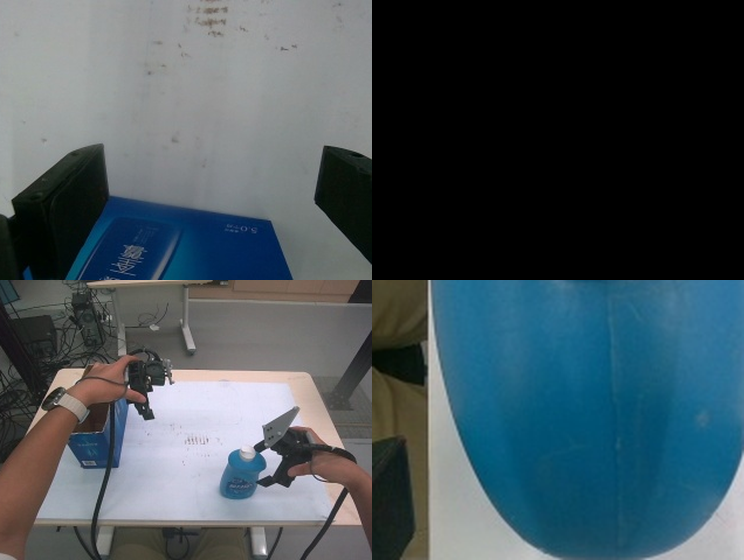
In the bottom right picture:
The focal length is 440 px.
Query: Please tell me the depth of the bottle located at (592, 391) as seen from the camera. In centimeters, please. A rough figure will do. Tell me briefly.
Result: Close to 6 centimeters.
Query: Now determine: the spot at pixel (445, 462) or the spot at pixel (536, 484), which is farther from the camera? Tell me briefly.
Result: The spot at pixel (445, 462) is deeper.
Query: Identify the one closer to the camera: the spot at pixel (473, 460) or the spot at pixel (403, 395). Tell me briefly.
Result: The spot at pixel (473, 460) is closer to the camera.
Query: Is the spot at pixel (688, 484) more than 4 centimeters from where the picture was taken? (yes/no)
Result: yes
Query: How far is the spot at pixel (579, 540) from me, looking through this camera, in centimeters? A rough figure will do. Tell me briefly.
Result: 7 centimeters or so.
